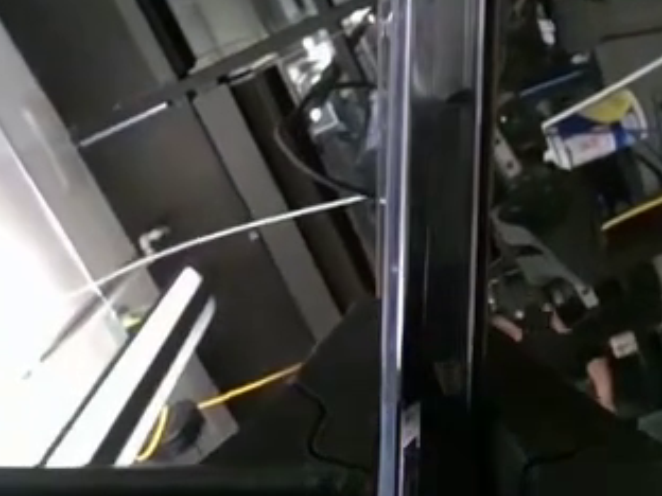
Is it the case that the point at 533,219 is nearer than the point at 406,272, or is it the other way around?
the point at 406,272

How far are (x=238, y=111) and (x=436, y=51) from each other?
394.7 centimetres

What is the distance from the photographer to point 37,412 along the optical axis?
308.4 cm

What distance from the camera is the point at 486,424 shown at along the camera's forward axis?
0.236 feet

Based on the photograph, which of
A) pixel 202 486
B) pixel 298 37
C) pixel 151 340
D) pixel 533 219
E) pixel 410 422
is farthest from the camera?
pixel 298 37

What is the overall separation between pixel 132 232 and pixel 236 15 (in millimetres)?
1435

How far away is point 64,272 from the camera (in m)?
3.602

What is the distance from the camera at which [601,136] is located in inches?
55.34

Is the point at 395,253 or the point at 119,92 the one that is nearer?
the point at 395,253

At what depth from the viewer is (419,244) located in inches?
3.04

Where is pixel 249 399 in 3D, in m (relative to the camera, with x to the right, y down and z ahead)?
(-0.504, 0.933, 4.321)

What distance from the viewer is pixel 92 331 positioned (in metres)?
3.583

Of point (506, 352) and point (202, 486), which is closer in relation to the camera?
point (202, 486)

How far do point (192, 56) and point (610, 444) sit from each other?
13.478 ft

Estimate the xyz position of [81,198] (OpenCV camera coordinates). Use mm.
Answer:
(-1431, -290, 3952)

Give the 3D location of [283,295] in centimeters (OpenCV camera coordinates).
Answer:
(-28.6, 28.2, 417.1)

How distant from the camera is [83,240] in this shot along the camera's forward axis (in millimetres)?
3808

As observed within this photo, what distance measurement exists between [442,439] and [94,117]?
4.260 meters

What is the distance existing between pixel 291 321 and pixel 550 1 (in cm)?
356.9

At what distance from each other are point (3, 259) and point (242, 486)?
357.7 centimetres

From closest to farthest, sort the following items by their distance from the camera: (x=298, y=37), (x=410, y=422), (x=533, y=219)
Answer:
(x=410, y=422)
(x=533, y=219)
(x=298, y=37)

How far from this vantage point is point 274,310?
4.208m

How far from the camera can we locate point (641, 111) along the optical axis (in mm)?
1256
